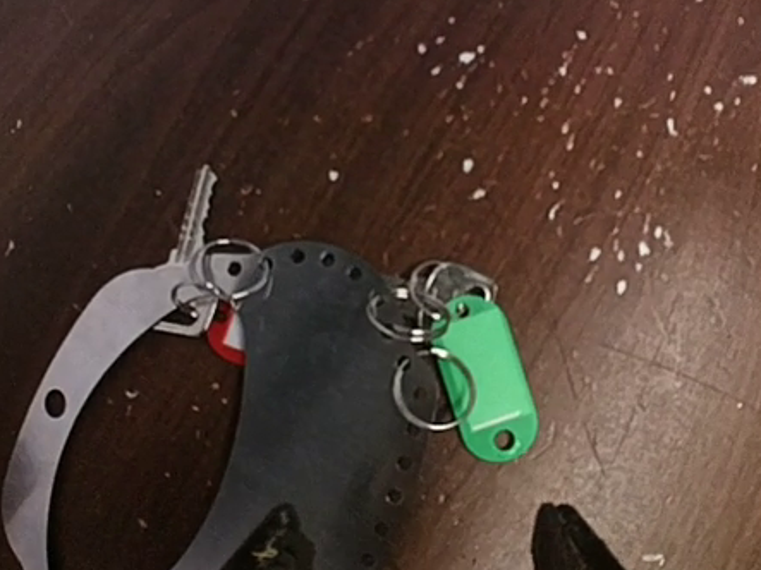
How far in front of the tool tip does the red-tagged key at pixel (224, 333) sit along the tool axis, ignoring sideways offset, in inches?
2.8 inches or so.
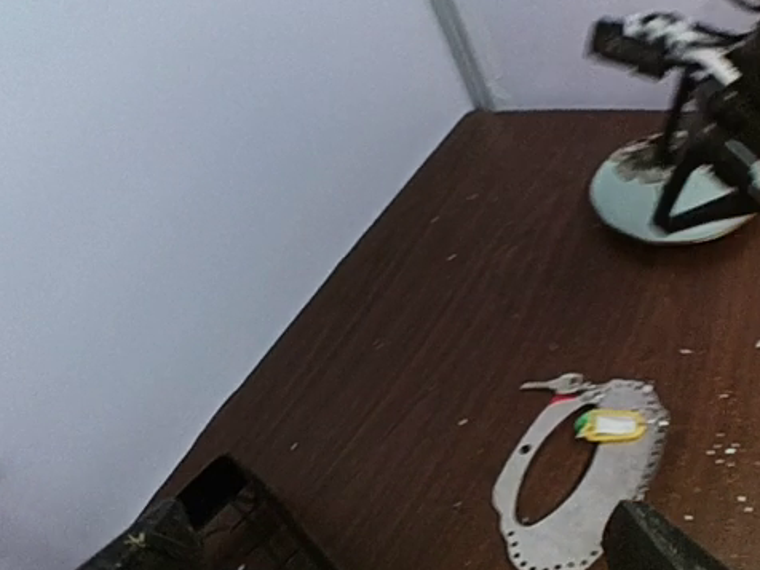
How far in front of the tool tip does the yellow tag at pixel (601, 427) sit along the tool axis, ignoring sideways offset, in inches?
9.3 inches or so.
